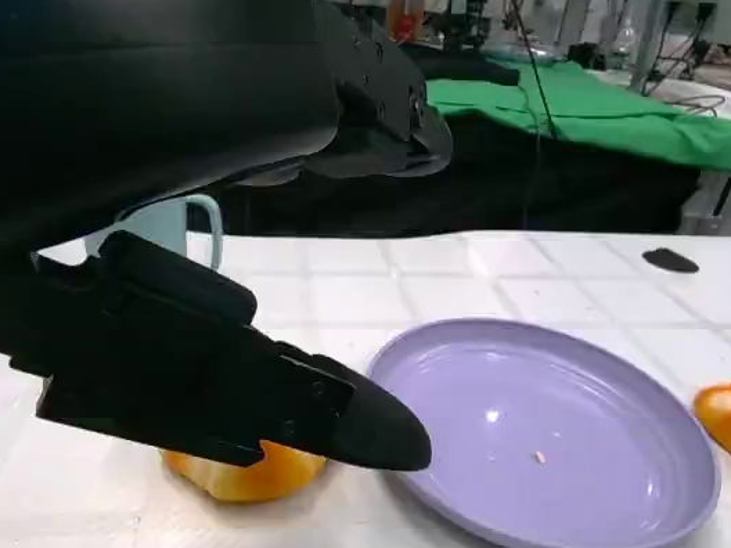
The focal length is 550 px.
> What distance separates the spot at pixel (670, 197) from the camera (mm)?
880 millimeters or so.
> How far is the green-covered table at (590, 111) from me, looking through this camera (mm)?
Its depth is about 883 millimeters.
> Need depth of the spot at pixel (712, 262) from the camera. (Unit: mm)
619 millimeters or so.
